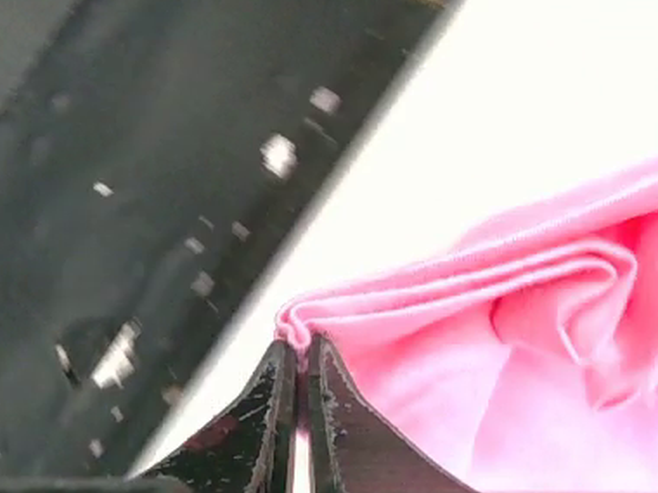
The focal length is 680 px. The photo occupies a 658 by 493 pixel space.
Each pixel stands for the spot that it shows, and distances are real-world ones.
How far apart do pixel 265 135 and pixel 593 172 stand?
0.096 m

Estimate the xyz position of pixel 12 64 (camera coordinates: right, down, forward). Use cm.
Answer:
(-7.1, -4.1, 15.1)

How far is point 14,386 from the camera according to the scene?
158 millimetres

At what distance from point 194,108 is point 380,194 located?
0.171ft

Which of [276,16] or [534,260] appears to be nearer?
[276,16]

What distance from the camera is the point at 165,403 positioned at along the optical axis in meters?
0.168

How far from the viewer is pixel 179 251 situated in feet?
0.543

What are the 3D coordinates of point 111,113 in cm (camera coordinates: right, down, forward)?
(-5.1, -3.1, 15.8)

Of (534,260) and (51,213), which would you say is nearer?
(51,213)

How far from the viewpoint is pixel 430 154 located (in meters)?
0.183

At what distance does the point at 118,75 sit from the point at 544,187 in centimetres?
11.8

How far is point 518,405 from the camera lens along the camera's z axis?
0.200 metres

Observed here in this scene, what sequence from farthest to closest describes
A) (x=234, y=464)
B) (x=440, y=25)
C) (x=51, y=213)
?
1. (x=440, y=25)
2. (x=51, y=213)
3. (x=234, y=464)

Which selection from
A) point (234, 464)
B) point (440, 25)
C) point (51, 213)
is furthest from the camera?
point (440, 25)

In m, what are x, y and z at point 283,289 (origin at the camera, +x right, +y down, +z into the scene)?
(-0.012, 0.011, 0.175)

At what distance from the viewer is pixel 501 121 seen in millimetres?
188

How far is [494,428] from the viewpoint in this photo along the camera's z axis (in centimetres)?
19.7

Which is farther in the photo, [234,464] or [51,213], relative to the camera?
[51,213]

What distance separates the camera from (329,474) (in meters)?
0.078

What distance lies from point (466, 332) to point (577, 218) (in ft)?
0.150

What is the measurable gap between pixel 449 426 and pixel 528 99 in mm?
95

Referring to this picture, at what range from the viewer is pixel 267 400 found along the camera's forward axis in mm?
106
